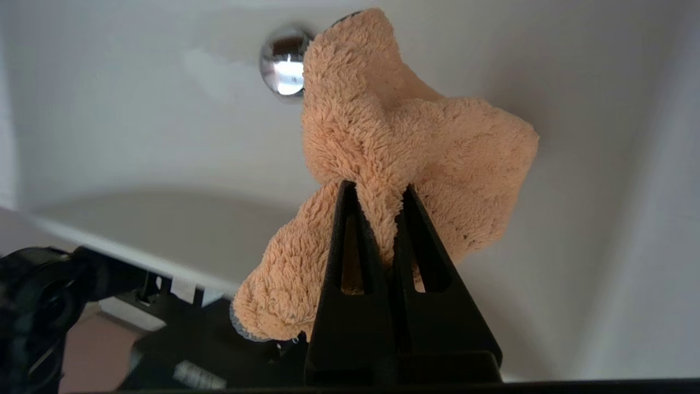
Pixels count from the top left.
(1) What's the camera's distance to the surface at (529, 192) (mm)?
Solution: 259 millimetres or so.
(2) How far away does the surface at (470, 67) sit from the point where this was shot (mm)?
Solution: Looks like 280 millimetres.
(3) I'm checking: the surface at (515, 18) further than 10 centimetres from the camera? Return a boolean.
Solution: true
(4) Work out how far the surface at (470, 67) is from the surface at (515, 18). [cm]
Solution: The distance is about 4.5 centimetres.
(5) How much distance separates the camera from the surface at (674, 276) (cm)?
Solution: Roughly 22.5 centimetres from the viewpoint.
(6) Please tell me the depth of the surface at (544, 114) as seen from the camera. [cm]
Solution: The surface at (544, 114) sits about 24.8 centimetres away.
